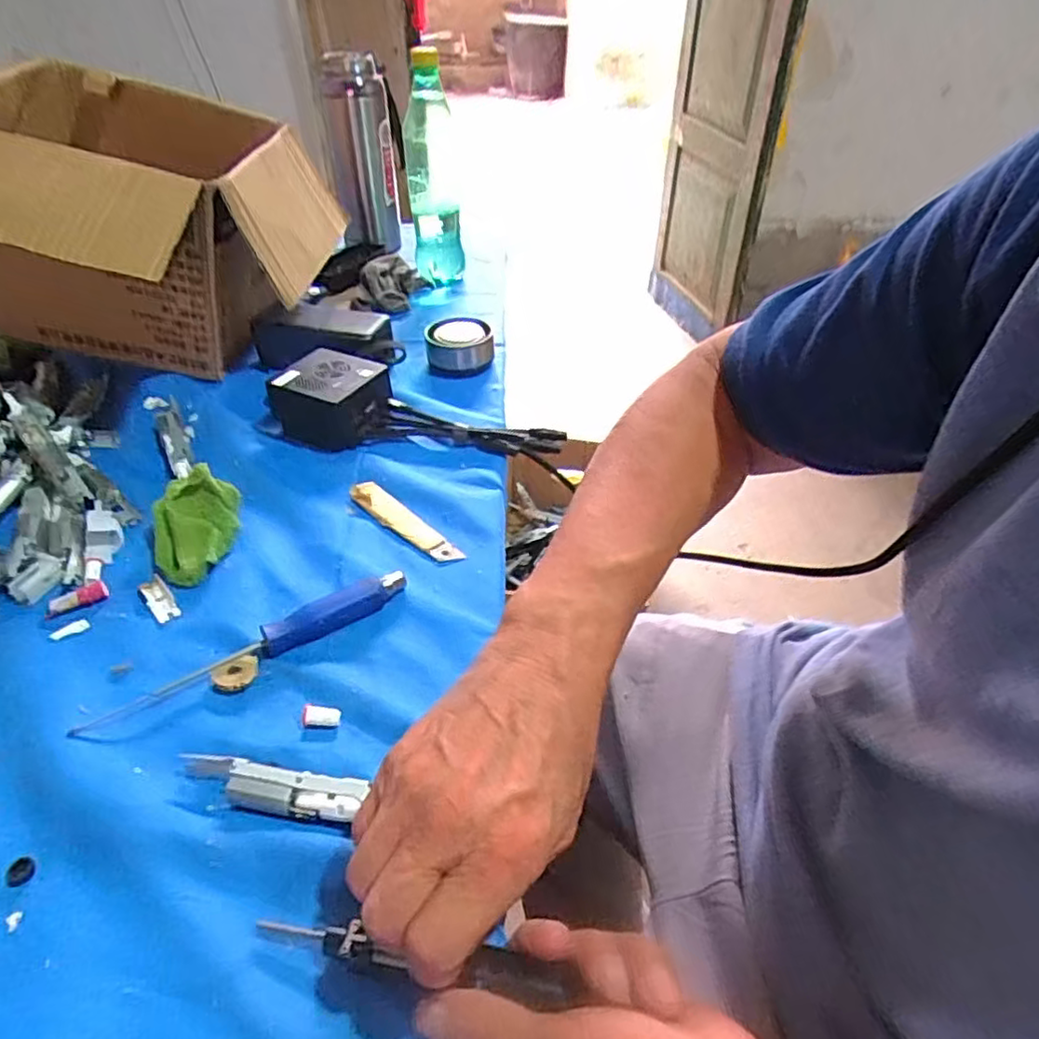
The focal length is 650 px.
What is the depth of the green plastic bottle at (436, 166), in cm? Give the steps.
Edges: (423, 45), (441, 287)
Real size across the line of sight ≈ 28.0 cm
Apparent size = √((441 - 423)² + (287 - 45)²) = 243 px
Distance = focal length · real size / apparent size = 650 · 28.0 / 243 = 74.9 cm
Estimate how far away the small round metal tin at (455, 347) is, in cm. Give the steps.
Edges: (425, 347), (494, 347)
Real size across the line of sight ≈ 6.8 cm
Apparent size = 494 - 425 = 69 px
Distance = focal length · real size / apparent size = 650 · 6.8 / 69 = 64.1 cm
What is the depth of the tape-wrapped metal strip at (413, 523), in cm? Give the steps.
Edges: (354, 485), (453, 562)
Real size across the line of sight ≈ 9.2 cm
Apparent size = √((453 - 354)² + (562 - 485)²) = 125 px
Distance = focal length · real size / apparent size = 650 · 9.2 / 125 = 47.8 cm
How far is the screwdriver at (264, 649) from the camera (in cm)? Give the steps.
Edges: (71, 730), (406, 580)
Real size across the line of sight ≈ 21.5 cm
Apparent size = √((406 - 71)² + (730 - 580)²) = 367 px
Distance = focal length · real size / apparent size = 650 · 21.5 / 367 = 38.1 cm
